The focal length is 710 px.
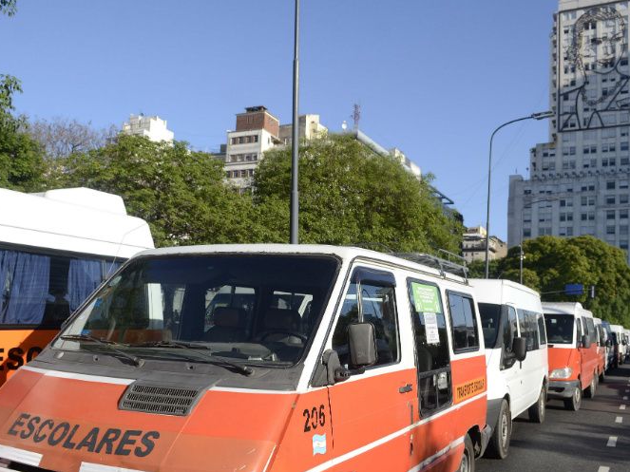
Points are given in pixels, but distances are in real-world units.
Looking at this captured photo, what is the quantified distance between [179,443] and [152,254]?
1848 millimetres

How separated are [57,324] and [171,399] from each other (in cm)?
473

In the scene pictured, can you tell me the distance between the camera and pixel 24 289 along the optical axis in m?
7.38

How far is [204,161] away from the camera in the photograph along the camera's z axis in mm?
25366

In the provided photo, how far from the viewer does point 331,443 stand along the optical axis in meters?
3.73

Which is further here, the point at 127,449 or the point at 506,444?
the point at 506,444

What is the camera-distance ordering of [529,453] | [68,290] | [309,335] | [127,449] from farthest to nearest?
1. [529,453]
2. [68,290]
3. [309,335]
4. [127,449]

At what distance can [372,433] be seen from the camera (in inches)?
167

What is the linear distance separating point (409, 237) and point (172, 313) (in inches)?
1052

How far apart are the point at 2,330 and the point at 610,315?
70.4m

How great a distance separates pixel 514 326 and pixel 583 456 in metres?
2.02

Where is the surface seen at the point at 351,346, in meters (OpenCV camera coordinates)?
(0.19, 0.59, 3.82)

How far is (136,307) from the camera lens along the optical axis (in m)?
4.51

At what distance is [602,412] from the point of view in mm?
14611

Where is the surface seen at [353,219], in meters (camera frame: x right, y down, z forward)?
(1.53, -0.65, 28.66)

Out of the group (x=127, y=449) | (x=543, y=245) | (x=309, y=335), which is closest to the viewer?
(x=127, y=449)

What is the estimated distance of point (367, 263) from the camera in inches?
180

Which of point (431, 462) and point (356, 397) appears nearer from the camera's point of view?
point (356, 397)

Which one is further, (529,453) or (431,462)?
(529,453)

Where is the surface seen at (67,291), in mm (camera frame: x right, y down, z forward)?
(-2746, 613, 7961)

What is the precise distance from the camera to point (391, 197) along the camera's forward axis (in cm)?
3090

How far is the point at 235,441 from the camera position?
10.7 feet

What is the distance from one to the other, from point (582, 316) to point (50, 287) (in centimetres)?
1282
